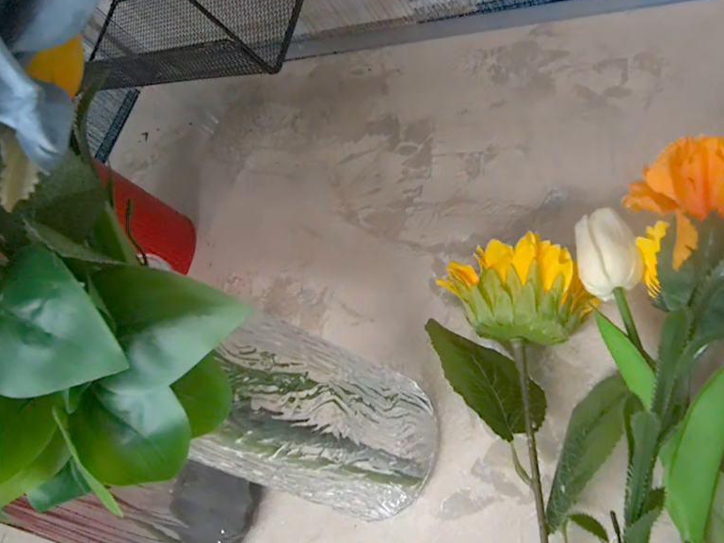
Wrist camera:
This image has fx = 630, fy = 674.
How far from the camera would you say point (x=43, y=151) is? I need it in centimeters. 16.0 cm
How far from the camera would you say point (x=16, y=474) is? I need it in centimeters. 23.0 cm
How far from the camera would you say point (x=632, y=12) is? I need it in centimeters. 42.7 cm
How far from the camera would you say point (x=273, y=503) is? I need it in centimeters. 44.7 cm
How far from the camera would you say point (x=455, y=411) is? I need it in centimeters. 39.2 cm
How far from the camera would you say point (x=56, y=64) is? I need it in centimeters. 19.0 cm
